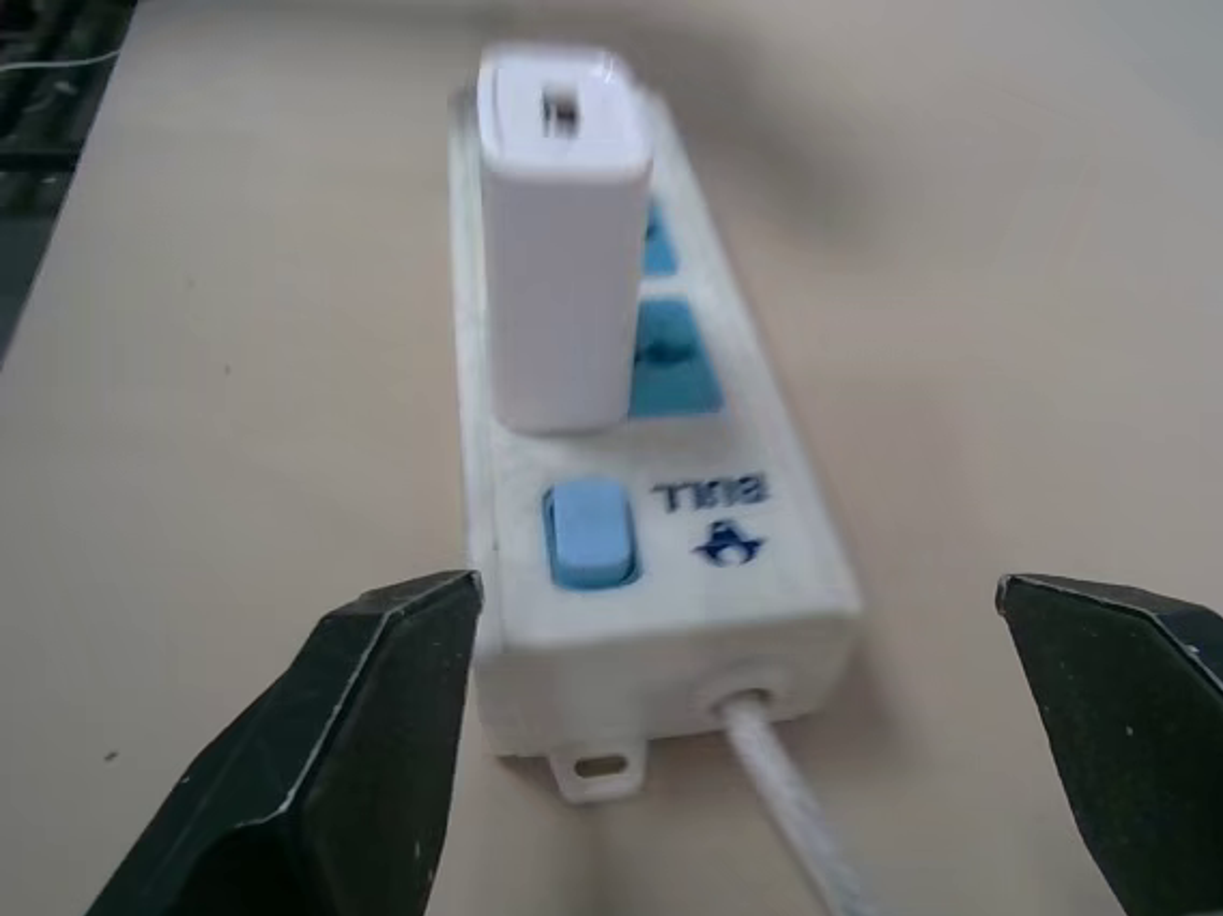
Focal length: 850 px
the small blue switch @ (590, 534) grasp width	13 mm
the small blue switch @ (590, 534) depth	128 mm
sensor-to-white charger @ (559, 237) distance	119 mm
